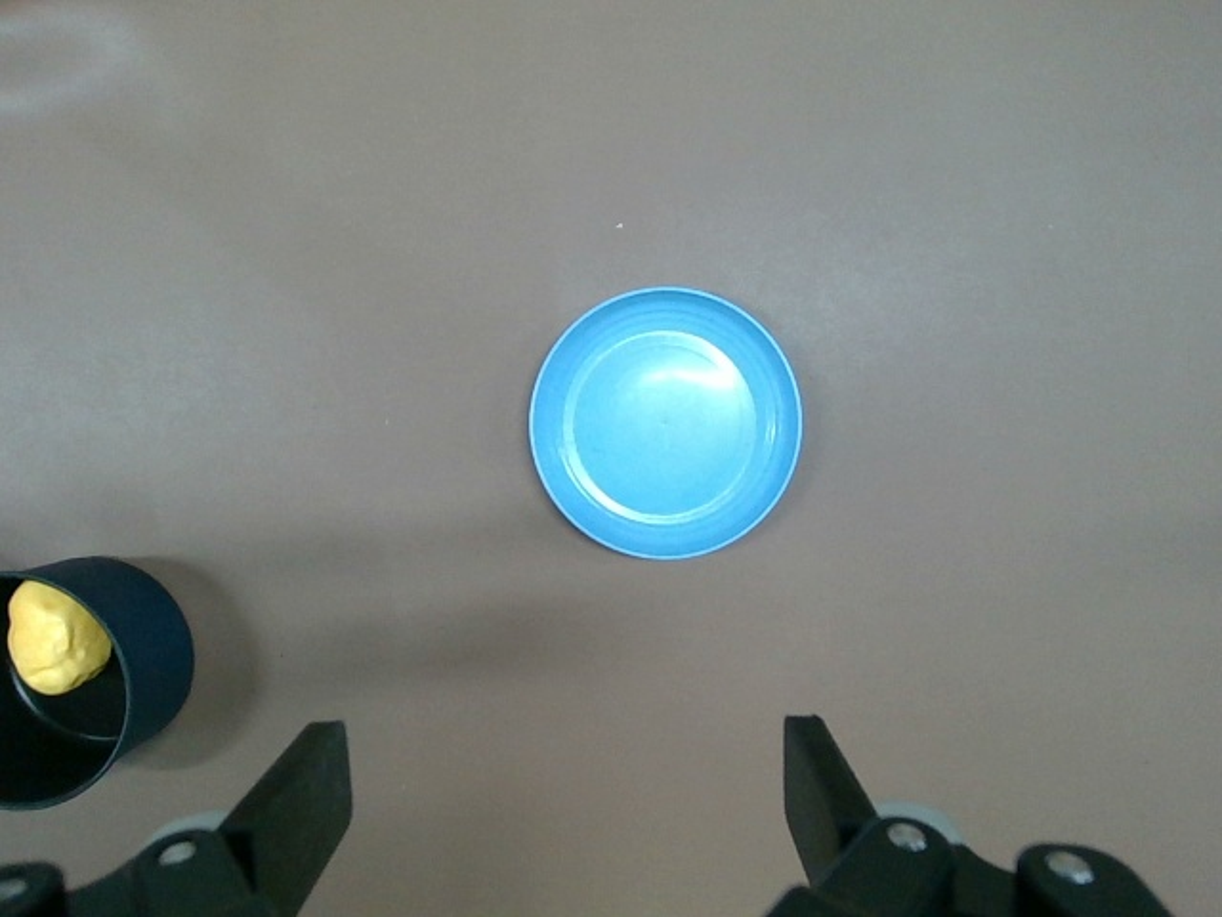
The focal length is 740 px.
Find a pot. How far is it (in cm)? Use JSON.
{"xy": [86, 681], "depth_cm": 56.4}
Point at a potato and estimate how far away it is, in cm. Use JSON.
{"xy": [56, 639], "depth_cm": 53.8}
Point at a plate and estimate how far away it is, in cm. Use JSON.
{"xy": [669, 423], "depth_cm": 54.9}
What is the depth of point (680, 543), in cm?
54.9
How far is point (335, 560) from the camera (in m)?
0.58
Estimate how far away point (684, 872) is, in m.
0.58
